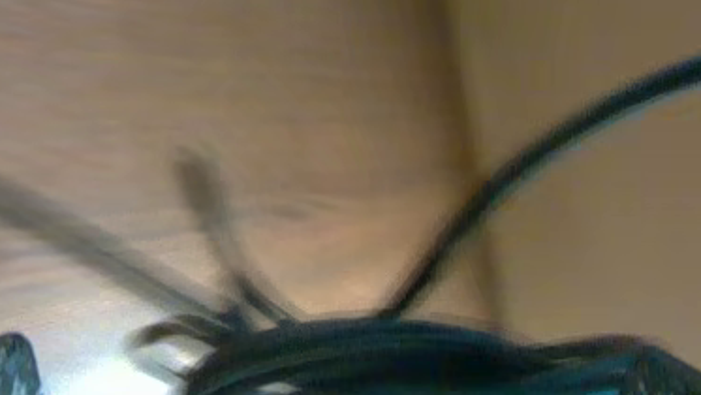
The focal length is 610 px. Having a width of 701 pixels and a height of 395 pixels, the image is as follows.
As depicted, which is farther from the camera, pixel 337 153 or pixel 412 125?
pixel 412 125

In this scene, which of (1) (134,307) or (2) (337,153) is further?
(2) (337,153)

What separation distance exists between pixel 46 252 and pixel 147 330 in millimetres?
84

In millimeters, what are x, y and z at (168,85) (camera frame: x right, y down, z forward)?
(-130, -80, 430)

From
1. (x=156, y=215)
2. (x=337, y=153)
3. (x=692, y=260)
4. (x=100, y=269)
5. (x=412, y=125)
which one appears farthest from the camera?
(x=692, y=260)

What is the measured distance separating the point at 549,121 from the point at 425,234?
0.32m

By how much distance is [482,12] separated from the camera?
0.86 m

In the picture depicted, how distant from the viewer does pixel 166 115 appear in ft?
1.40

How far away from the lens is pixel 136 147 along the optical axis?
1.328ft

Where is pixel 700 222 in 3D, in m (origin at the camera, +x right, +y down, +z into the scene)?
(0.440, 0.031, 0.774)

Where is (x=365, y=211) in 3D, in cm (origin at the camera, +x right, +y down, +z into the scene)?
(1.4, 1.3, 59.8)

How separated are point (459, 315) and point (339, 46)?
344 millimetres

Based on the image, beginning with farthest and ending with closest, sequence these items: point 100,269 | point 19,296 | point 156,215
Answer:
point 156,215
point 100,269
point 19,296

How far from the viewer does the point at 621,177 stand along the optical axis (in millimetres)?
824

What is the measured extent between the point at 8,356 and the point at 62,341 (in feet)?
0.99

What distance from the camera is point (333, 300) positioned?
0.55 meters

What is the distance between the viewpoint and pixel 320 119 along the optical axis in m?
0.56

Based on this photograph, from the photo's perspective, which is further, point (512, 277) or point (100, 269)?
point (512, 277)

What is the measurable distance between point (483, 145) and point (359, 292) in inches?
13.19

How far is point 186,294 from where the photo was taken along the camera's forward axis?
427 millimetres

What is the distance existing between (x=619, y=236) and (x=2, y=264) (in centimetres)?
74.7

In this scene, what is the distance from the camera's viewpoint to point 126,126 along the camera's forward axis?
1.315 ft

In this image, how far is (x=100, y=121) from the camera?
0.39m
